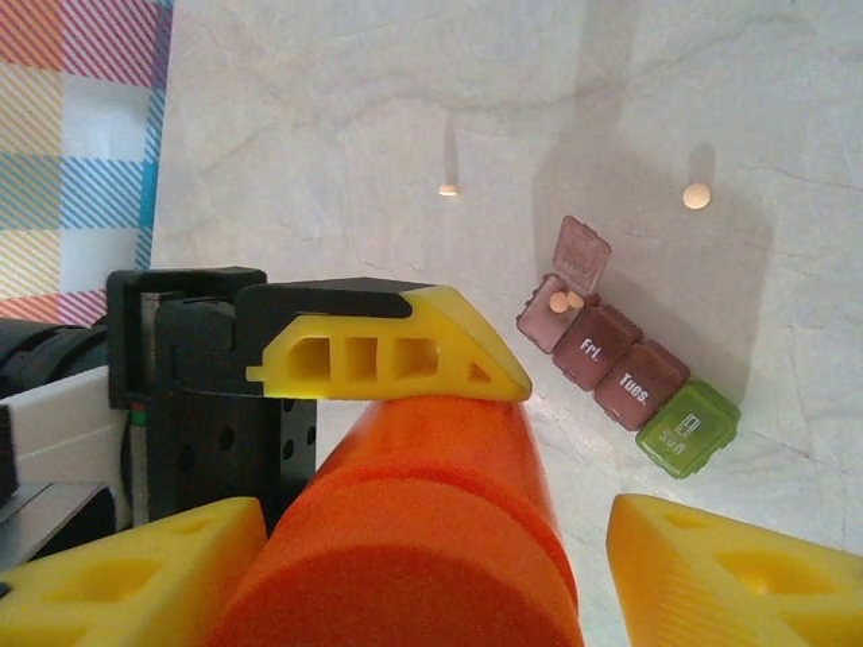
Input: If I want a cropped picture showing the orange cap at pixel (418, 542) without the lid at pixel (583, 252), should I cut from the left or right side?
Output: right
Input: To keep clear of the lid, which way should the gripper head, left or right, from the camera's view?
Output: left
Input: First claim: the lid is not nearer the camera than the orange cap at pixel (418, 542). Second claim: the orange cap at pixel (418, 542) is not nearer the camera than the lid. Which is accurate, the second claim or the first claim?
Output: the first claim
